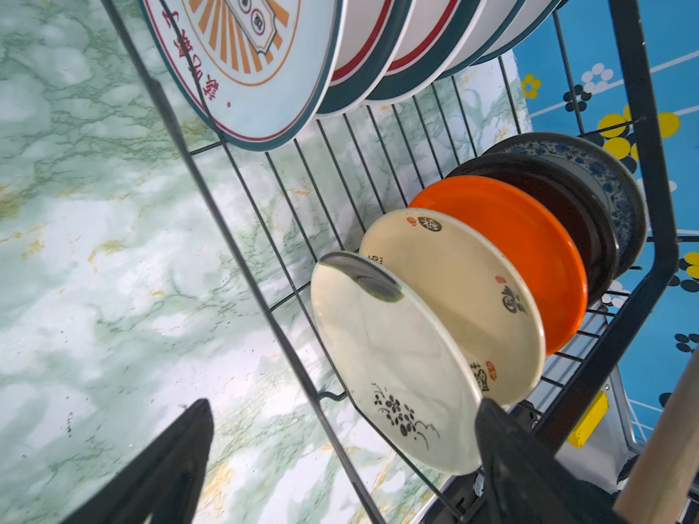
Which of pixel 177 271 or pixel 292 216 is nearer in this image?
pixel 177 271

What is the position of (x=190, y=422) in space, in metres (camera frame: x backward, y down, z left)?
(-0.085, 0.042, 0.045)

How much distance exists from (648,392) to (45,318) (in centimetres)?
79.3

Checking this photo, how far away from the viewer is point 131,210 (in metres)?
0.200

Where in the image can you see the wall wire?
(266, 308)

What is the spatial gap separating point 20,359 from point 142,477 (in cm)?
19.3

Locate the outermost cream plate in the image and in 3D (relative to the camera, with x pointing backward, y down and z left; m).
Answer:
(391,359), at (-0.199, 0.058, -0.027)

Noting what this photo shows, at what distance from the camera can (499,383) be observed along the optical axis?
0.661 feet

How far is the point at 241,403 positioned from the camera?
0.247 meters

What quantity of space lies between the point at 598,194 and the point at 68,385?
1.227 feet

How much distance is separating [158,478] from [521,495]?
88 mm

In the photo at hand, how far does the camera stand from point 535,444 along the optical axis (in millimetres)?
79

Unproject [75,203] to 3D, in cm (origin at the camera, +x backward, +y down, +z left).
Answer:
(-18.5, -3.5, 17.7)

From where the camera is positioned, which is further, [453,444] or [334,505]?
[334,505]

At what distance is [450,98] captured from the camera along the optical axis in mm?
334

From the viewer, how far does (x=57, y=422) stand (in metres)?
0.191

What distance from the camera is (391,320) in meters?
0.181

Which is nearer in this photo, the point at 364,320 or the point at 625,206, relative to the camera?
the point at 364,320

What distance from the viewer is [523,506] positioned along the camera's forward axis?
0.264 feet
